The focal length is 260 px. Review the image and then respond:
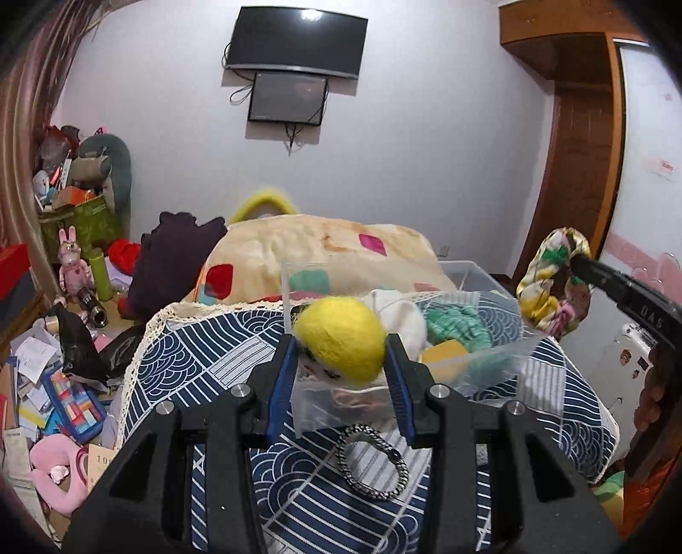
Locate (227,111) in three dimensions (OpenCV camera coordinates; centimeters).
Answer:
(-61.4, -88.6, 111.9)

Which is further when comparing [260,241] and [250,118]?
[250,118]

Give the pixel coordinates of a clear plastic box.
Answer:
[473,277]

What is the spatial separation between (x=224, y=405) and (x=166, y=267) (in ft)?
2.056

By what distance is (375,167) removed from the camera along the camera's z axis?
1.458m

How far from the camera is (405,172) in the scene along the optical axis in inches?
59.31

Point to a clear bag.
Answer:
[341,405]

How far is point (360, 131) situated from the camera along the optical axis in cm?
133.4

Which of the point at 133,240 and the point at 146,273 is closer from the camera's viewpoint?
the point at 146,273

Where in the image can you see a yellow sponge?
(443, 354)

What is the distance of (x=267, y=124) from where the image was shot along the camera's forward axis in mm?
1212

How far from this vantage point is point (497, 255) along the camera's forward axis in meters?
2.006

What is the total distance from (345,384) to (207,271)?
580mm

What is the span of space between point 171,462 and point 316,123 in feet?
4.724

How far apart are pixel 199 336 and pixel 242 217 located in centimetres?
128.0

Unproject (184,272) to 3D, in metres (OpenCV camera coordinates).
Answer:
(-0.387, -0.007, 0.566)

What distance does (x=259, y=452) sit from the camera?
0.531 ft

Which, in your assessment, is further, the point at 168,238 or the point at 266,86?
the point at 266,86

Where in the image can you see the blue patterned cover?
(299, 503)

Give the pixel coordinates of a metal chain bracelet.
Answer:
(371, 465)

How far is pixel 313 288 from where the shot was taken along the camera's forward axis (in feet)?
0.954

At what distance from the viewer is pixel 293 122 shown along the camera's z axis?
1.192 m

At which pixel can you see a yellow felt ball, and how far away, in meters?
(341, 337), 0.103 meters
